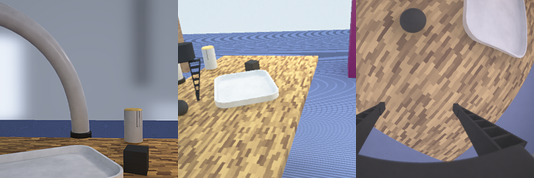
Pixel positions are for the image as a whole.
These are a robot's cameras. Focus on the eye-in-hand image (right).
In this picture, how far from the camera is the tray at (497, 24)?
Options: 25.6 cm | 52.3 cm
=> 25.6 cm
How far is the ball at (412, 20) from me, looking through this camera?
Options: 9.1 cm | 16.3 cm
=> 16.3 cm
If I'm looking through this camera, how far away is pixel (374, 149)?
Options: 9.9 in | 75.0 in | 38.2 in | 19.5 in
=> 38.2 in
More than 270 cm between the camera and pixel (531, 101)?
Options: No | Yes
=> No
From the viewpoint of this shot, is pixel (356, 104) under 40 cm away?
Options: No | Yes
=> Yes
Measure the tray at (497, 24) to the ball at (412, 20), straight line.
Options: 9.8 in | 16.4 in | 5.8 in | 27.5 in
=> 9.8 in
